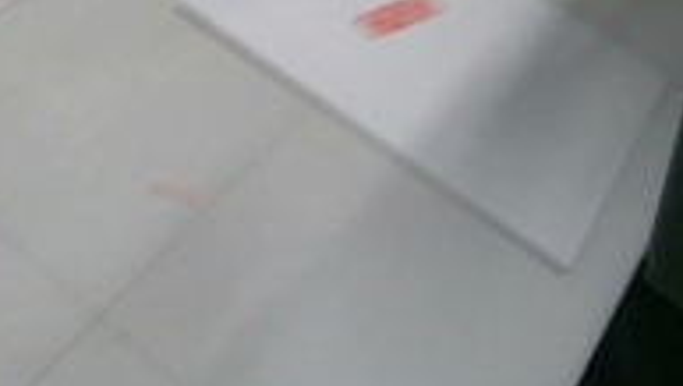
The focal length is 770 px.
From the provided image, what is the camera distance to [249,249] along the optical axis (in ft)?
0.686

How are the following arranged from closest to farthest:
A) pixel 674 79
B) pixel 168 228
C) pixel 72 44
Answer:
pixel 168 228 < pixel 72 44 < pixel 674 79

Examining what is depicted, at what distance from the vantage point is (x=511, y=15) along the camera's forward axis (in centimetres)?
29.1

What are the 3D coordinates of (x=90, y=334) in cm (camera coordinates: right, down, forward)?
(-6.2, 3.5, 18.4)

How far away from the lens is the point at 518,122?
0.863ft

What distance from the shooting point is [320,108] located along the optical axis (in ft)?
0.798

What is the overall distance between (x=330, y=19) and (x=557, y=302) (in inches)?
4.64

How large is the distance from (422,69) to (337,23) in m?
0.033

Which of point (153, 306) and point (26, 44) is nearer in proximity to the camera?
point (153, 306)

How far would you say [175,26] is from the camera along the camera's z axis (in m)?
0.245

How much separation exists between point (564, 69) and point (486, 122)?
0.045 m

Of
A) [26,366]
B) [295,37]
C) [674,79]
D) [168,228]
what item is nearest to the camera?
[26,366]

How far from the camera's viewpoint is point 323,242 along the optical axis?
217 mm

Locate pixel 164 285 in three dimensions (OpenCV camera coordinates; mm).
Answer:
(-46, 24, 197)

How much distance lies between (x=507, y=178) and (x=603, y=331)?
0.053 meters

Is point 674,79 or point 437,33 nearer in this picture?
point 437,33

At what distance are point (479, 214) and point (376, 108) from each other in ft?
0.153

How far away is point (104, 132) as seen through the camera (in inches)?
8.51

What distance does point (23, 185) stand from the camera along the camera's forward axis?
20.0 centimetres

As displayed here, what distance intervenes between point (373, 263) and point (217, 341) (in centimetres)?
5.1

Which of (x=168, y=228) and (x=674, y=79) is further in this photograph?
(x=674, y=79)

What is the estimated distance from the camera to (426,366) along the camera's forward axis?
0.676ft

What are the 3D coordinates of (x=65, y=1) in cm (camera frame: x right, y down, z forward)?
(-8.8, -6.1, 23.8)
